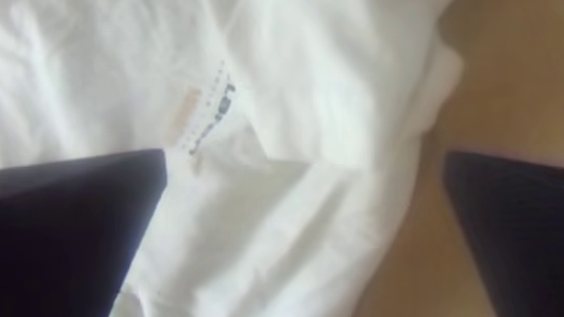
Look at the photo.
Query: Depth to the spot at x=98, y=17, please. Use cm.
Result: 27.8 cm
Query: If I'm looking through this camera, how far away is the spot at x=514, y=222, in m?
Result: 0.079 m
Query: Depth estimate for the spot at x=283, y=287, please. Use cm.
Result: 22.6 cm
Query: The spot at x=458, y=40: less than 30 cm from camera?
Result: Yes
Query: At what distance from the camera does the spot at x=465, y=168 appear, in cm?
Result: 9.8 cm
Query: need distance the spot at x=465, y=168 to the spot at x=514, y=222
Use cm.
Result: 2.1 cm
